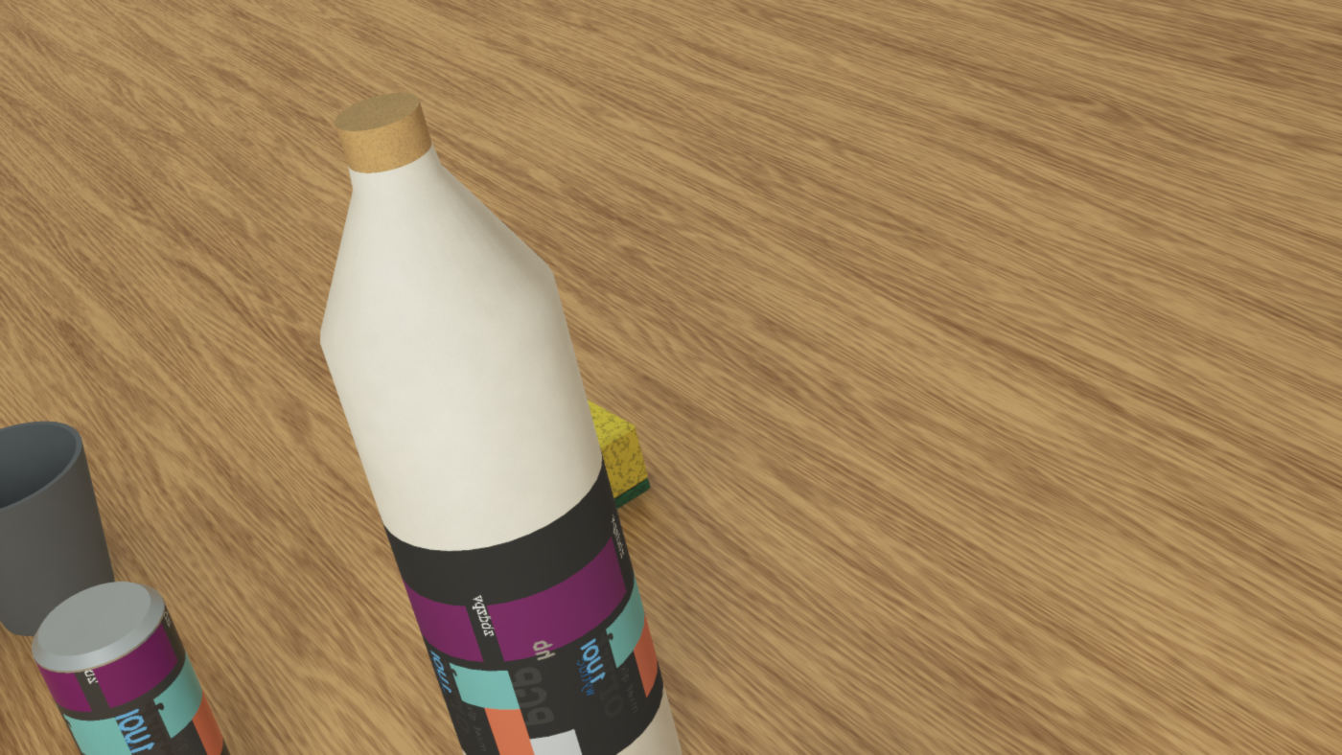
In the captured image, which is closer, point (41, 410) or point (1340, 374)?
point (1340, 374)

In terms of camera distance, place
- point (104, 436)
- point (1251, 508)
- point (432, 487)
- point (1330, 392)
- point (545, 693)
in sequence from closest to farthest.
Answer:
1. point (432, 487)
2. point (545, 693)
3. point (1251, 508)
4. point (1330, 392)
5. point (104, 436)

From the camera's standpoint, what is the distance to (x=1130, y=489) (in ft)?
2.961

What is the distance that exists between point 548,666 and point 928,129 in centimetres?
65.5

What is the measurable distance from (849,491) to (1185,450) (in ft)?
0.534

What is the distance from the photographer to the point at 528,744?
0.746 metres

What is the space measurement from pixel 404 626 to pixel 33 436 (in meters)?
0.237

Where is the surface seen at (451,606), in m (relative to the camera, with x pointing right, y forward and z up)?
(-0.082, 0.715, -0.086)

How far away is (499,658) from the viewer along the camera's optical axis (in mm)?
724

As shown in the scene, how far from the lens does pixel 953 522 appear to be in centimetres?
90.8

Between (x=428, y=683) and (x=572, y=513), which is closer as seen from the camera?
(x=572, y=513)

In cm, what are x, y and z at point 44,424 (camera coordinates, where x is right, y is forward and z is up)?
(-32.8, 99.8, -2.5)

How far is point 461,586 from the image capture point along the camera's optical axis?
70.7 centimetres

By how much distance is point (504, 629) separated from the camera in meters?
0.716

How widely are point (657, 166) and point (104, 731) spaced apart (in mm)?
676

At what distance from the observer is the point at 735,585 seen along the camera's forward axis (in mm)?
901

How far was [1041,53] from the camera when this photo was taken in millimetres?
1347
